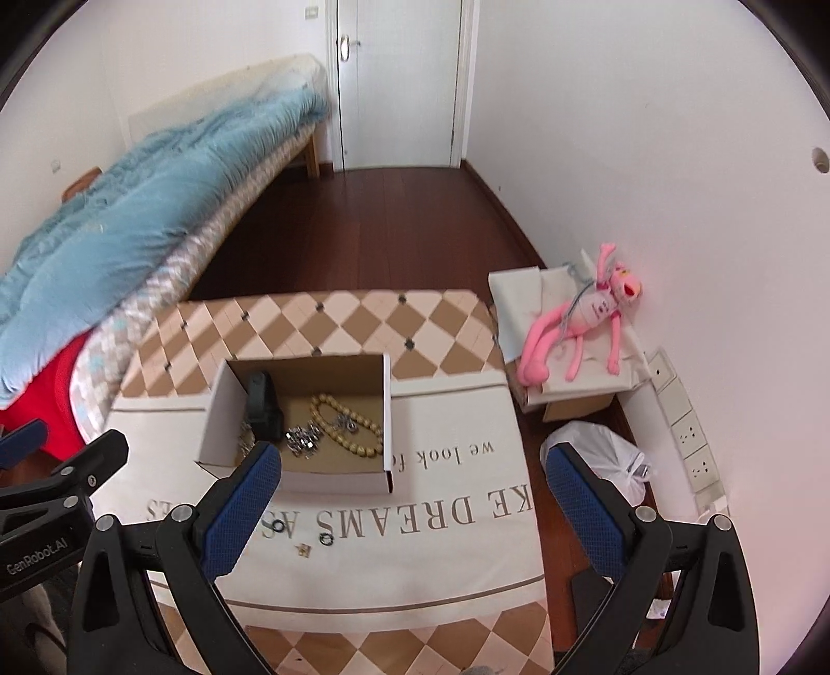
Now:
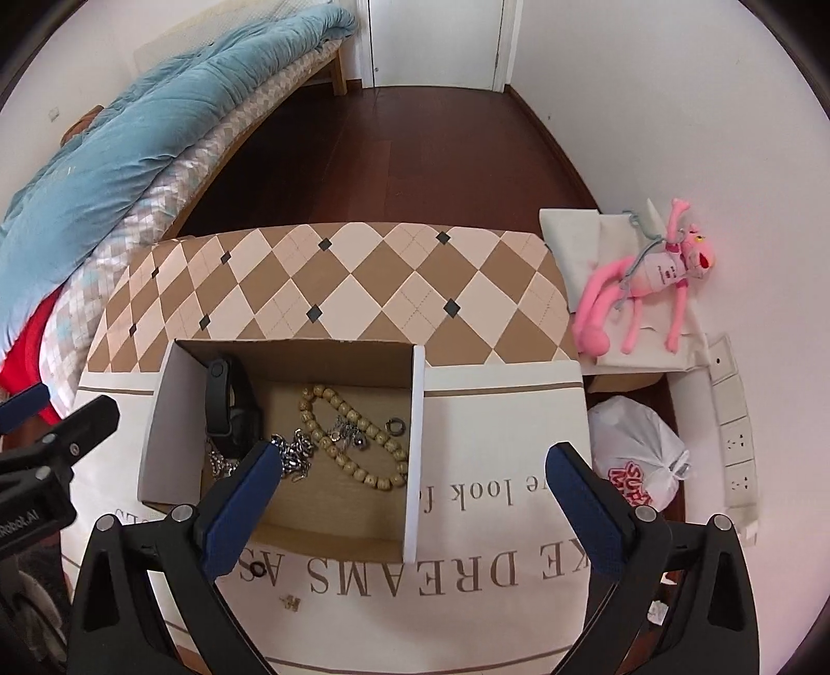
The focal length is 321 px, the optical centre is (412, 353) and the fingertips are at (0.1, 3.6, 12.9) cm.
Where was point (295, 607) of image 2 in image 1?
[307, 553]
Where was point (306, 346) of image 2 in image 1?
[318, 360]
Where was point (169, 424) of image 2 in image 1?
[221, 419]
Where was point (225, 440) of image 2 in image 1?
[261, 424]
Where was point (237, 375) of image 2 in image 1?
[269, 386]
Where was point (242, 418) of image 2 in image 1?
[269, 418]
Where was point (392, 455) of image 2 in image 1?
[375, 432]
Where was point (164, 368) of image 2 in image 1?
[218, 380]
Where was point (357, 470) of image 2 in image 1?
[351, 444]
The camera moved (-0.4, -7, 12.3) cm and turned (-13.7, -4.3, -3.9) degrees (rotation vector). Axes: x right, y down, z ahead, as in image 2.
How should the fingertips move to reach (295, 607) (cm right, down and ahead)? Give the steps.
Same point in image 1: (307, 553)
Lens distortion: too large to triangulate
Estimated depth ≈ 16.9 cm
Right of the camera ≈ -8.7 cm
Down from the camera ≈ 18.8 cm
Offset = (right, down, depth) - fingertips = (-8.7, 18.8, 16.9) - (0.1, 3.6, 12.9) = (-8.8, 15.2, 4.0) cm
Between the fingers? no
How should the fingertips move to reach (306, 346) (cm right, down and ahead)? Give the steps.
Same point in image 1: (318, 360)
Lens distortion: small
With the camera's turn undone = (318, 360) rotated by (13.7, 4.3, 3.9) degrees = (344, 277)
Shift in y = 277 - 346 = -69 px
Pixels from centre = 277 - 353 = -76 px
Depth = (focal length · move down - pixels from centre · move ahead) / shift = (321 · (-7) - (-76) · 12.3) / (-69) = (-2247 - (-934.8)) / (-69) = -1312.2 / (-69) = 19.0 cm
Right of the camera ≈ -6.6 cm
Down from the camera ≈ -0.4 cm
Offset = (right, down, depth) - fingertips = (-6.6, -0.4, 19.0) - (0.1, 3.6, 12.9) = (-6.7, -4.0, 6.1) cm
Between the fingers? no
